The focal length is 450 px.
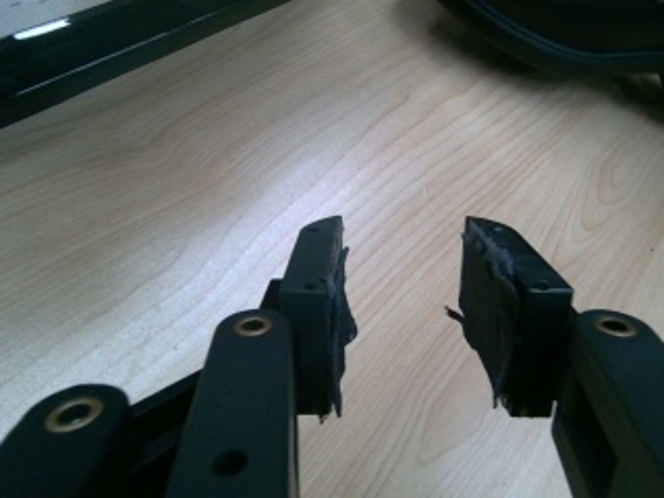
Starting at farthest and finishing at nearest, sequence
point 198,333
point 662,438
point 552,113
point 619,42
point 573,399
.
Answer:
point 552,113 > point 619,42 > point 198,333 > point 573,399 > point 662,438

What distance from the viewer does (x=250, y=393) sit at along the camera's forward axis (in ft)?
0.195

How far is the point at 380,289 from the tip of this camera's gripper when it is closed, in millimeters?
98

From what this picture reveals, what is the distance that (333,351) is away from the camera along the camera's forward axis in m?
0.081

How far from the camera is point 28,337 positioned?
16.1 cm

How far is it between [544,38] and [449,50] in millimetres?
59

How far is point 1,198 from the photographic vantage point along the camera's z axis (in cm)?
17.7

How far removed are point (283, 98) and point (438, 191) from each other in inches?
3.77

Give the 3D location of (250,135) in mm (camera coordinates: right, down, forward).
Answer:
(-39, -55, 221)

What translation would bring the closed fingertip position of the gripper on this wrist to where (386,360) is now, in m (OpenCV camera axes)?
(0.007, 0.046, 0.083)

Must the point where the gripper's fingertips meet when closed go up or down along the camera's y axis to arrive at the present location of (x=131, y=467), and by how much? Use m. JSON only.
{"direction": "down", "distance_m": 0.027}

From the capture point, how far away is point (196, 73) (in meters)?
0.227

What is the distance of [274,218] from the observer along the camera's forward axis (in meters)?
0.207

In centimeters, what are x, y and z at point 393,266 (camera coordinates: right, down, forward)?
(3.0, 0.8, 21.4)

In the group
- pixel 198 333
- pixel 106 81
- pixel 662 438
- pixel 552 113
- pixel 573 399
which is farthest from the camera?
pixel 552 113

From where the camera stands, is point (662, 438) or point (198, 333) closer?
point (662, 438)

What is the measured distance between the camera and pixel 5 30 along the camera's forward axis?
0.675 ft

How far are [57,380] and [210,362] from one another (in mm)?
123

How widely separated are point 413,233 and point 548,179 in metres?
0.110

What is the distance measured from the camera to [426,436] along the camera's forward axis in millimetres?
185

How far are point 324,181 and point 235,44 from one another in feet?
0.299

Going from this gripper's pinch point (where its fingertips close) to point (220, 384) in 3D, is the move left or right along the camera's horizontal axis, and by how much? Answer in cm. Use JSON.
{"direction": "left", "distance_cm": 3.1}

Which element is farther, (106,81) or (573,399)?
(106,81)

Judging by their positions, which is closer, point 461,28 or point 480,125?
point 480,125

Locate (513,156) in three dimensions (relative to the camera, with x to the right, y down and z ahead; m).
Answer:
(0.112, -0.057, 0.270)

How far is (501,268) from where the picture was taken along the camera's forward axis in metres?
0.086

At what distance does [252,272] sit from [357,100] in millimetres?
120
